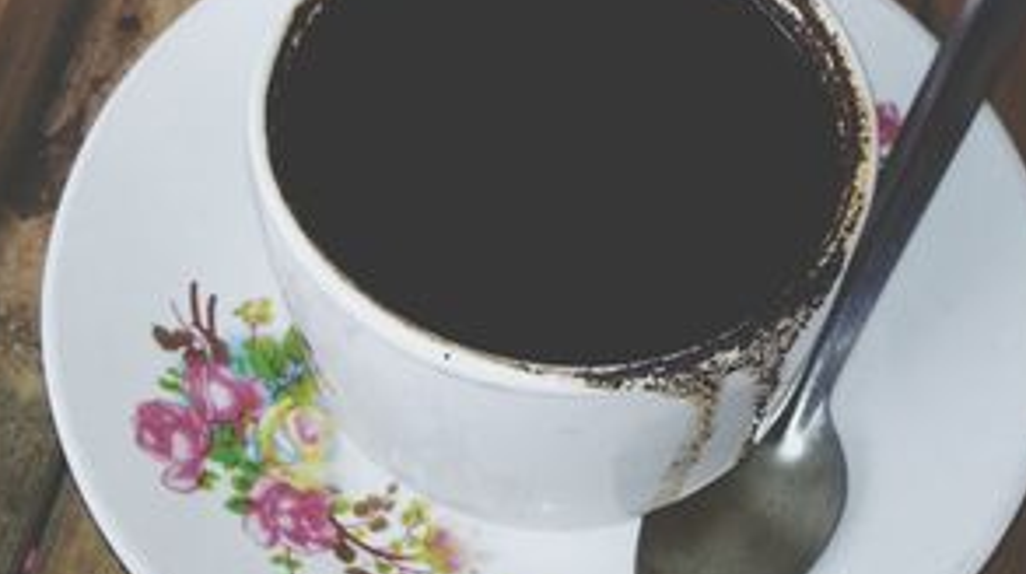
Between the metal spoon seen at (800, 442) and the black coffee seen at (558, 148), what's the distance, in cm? 5.6 cm
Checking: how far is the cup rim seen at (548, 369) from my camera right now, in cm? 29.1 cm
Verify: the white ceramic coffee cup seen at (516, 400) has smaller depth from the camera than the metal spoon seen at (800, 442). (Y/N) Y
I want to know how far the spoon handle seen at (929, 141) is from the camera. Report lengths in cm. 30.6 cm
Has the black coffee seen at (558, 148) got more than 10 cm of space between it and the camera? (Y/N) Y
